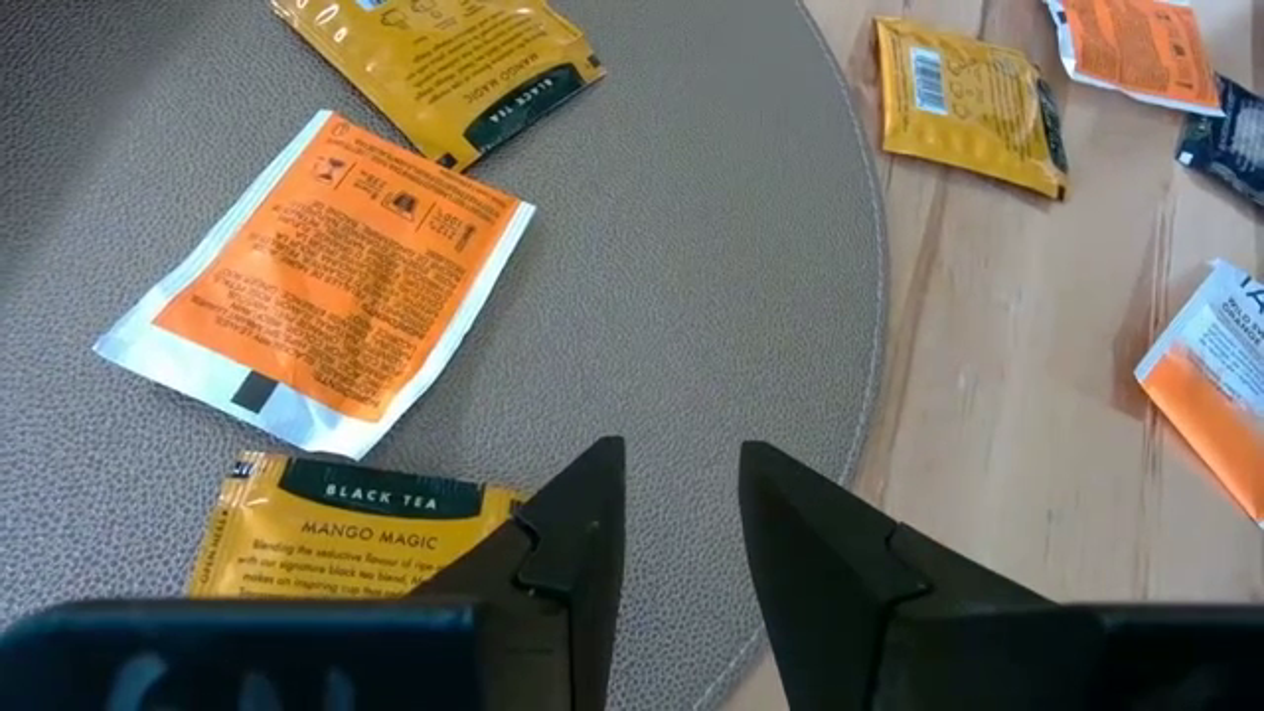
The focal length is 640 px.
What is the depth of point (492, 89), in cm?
17.2
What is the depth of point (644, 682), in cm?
13.9
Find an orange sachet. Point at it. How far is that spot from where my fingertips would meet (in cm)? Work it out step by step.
Where the fingertips would meet: at (696, 474), depth ~ 11.0 cm
Orange sachet: at (326, 277), depth ~ 14.0 cm
Forward = object depth - fingertip depth = 14.0 - 11.0 = 3.0 cm
Right of the fingertips ~ -7.8 cm
Down from the fingertips ~ -3.8 cm
Straight-line distance = sqrt(forward**2 + right**2 + down**2) = sqrt(3.0**2 + (-7.8)**2 + (-3.8)**2) = 9.2 cm
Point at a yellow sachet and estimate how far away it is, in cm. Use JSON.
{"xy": [326, 524], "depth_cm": 12.4}
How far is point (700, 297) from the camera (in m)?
0.177
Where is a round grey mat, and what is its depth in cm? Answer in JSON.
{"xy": [652, 236], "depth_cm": 18.0}
